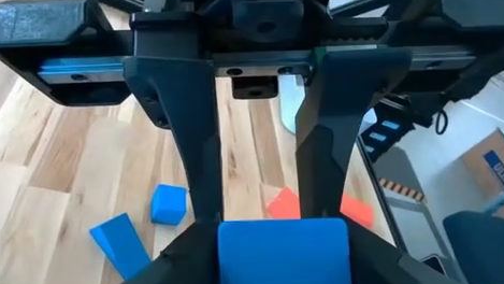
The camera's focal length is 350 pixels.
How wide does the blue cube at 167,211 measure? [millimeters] 37
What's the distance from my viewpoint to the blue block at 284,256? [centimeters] 8.0
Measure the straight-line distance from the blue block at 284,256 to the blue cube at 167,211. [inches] 11.3
